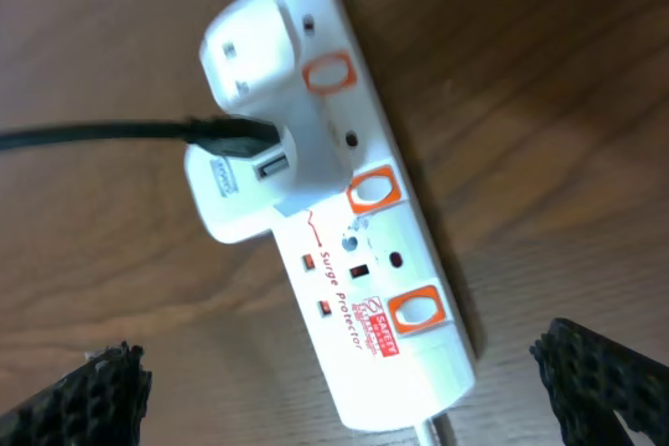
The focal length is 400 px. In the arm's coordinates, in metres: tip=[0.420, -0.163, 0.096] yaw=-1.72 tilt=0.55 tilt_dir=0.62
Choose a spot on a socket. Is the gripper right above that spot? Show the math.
Socket: pixel (367, 260)
Going straight down, the gripper lands at: (402, 296)
Error right in the image ≈ -0.015 m
Error up in the image ≈ 0.015 m
Image right, in the arm's axes = (cos(yaw), sin(yaw)) = (cos(-1.72), sin(-1.72)) = (-0.149, -0.989)
Image up, in the arm's axes = (-sin(yaw), cos(yaw)) = (0.989, -0.149)
Move = error right × image right + error up × image up = -0.015 × (-0.149, -0.989) + 0.015 × (0.989, -0.149) = (0.017, 0.013) m
New position = tip + move = (0.420, -0.163) + (0.017, 0.013) = (0.437, -0.150) m
Distance to move = √(0.017² + 0.013²) = 0.021 m
Lined up (within 0.02 m)? 0.021 ≥ 0.02, so no
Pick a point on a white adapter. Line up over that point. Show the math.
White adapter: pixel (311, 171)
Going straight down, the gripper lands at: (402, 296)
Error right in the image ≈ -0.026 m
Error up in the image ≈ 0.051 m
Image right, in the arm's axes = (cos(yaw), sin(yaw)) = (cos(-1.72), sin(-1.72)) = (-0.149, -0.989)
Image up, in the arm's axes = (-sin(yaw), cos(yaw)) = (0.989, -0.149)
Move = error right × image right + error up × image up = -0.026 × (-0.149, -0.989) + 0.051 × (0.989, -0.149) = (0.054, 0.018) m
New position = tip + move = (0.420, -0.163) + (0.054, 0.018) = (0.474, -0.145) m
Distance to move = √(0.054² + 0.018²) = 0.057 m
Lined up to begin with (within 0.02 m)? 0.057 ≥ 0.02, so no
